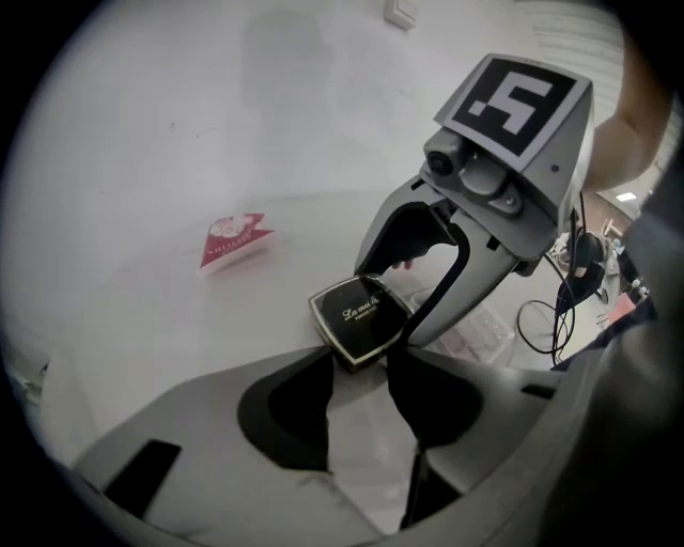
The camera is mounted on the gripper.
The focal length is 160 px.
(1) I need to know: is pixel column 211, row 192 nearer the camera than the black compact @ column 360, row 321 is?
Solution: no
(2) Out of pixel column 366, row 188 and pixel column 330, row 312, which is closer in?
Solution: pixel column 330, row 312
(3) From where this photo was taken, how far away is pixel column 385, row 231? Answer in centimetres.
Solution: 12.9 cm
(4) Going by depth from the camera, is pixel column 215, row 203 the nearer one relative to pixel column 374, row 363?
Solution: no
